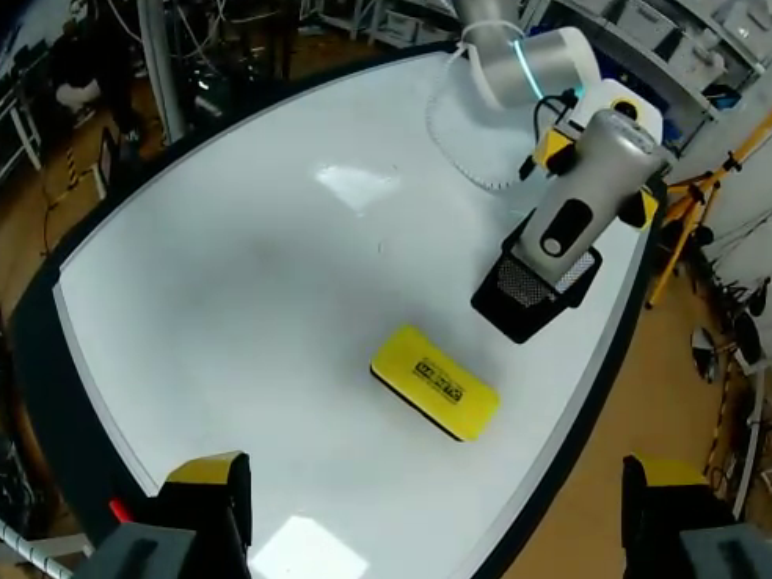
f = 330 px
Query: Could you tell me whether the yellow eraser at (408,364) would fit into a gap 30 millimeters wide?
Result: No
